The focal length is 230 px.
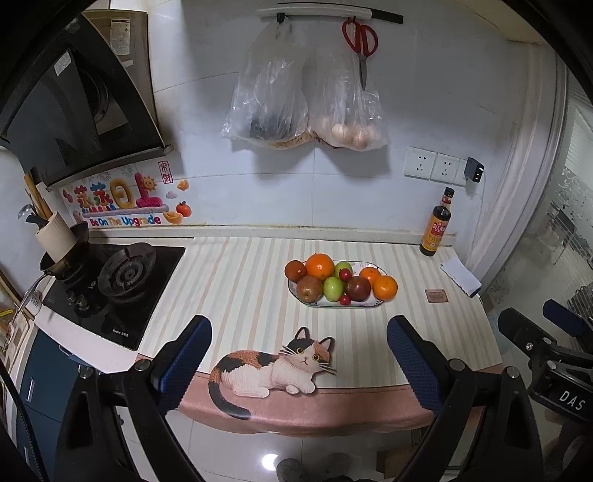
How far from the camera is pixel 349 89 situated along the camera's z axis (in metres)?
0.374

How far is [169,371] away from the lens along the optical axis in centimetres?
6.9

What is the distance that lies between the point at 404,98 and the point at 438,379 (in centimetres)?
61.4

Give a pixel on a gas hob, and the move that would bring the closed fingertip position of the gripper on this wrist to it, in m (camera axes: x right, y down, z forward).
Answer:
(122, 282), offset (-0.575, 0.066, 0.454)

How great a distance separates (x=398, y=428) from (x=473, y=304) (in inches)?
16.77

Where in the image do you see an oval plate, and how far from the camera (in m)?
(371, 265), 0.634 m

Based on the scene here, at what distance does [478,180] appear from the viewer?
0.494 metres

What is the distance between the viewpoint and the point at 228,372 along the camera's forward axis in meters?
0.435

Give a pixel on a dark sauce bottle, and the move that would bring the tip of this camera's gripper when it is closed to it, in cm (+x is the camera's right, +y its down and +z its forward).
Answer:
[437, 224], offset (43.8, -11.8, 48.4)

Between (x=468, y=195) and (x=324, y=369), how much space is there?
70.0 cm

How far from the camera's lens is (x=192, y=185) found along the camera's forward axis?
2.138 feet

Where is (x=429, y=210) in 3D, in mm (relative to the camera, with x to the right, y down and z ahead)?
(438, -137, 659)

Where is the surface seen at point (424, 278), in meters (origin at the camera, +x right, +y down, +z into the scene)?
(0.392, 0.083, 0.625)

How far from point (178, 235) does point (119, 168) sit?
0.356 m

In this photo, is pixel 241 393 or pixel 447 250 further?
pixel 447 250

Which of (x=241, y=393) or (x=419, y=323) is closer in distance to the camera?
(x=241, y=393)

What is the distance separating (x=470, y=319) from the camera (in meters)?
0.503

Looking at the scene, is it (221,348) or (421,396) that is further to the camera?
(221,348)

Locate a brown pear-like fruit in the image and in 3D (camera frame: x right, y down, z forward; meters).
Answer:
[310,288], at (0.029, 0.087, 0.529)

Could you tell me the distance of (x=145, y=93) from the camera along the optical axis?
38.8cm

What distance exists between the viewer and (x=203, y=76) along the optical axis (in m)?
0.416
